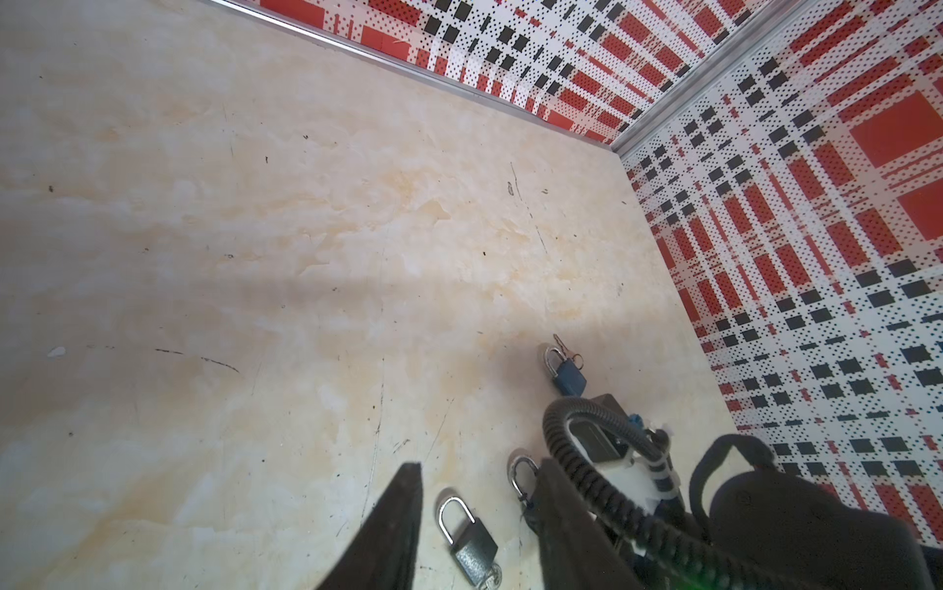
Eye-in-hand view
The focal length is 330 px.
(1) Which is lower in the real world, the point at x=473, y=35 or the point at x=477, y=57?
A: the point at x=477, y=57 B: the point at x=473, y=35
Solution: A
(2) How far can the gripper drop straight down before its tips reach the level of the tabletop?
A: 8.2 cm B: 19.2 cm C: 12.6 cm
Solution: B
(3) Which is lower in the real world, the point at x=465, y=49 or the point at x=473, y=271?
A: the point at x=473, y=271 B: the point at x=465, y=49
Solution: A
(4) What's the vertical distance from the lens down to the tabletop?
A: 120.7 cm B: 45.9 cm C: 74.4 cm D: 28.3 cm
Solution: D
